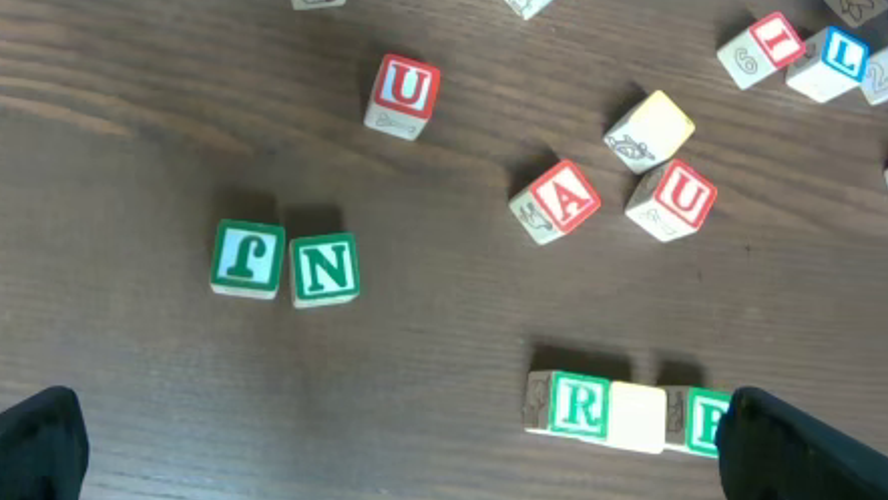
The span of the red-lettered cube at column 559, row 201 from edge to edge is 0.039m.
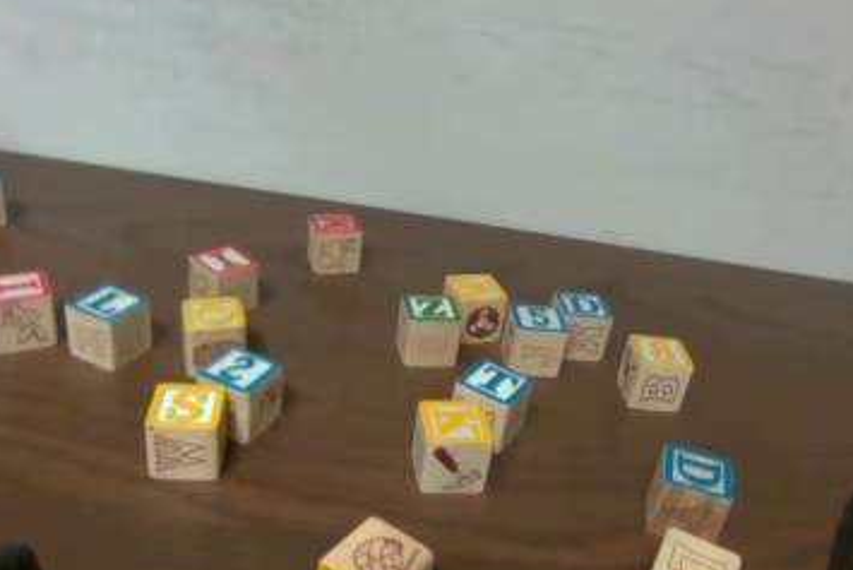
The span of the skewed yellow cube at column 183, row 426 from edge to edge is 0.031m.
